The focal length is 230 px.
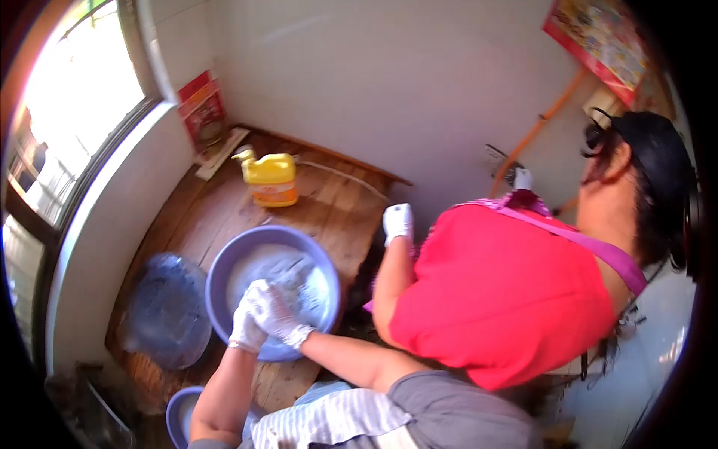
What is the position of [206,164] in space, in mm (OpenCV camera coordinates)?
(-627, -262, 819)

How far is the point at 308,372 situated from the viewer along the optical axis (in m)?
0.56

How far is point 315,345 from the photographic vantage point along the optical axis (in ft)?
1.27

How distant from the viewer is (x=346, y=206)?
800 millimetres

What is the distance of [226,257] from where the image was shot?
0.55 meters

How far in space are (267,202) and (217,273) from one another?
0.990ft

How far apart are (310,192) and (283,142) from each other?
0.29 meters

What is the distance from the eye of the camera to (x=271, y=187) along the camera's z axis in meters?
0.66

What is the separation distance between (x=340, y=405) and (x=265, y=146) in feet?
3.12

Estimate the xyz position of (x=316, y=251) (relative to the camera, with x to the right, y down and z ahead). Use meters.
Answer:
(-0.096, 0.069, 0.603)

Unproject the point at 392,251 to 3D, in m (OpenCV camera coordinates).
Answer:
(0.080, 0.052, 0.458)

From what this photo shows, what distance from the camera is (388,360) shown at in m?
0.32

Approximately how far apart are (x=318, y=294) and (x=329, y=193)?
0.37 meters

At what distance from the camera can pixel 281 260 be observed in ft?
2.06

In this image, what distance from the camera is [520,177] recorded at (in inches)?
22.61

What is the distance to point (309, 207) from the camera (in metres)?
0.80

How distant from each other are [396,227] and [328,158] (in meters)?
0.51
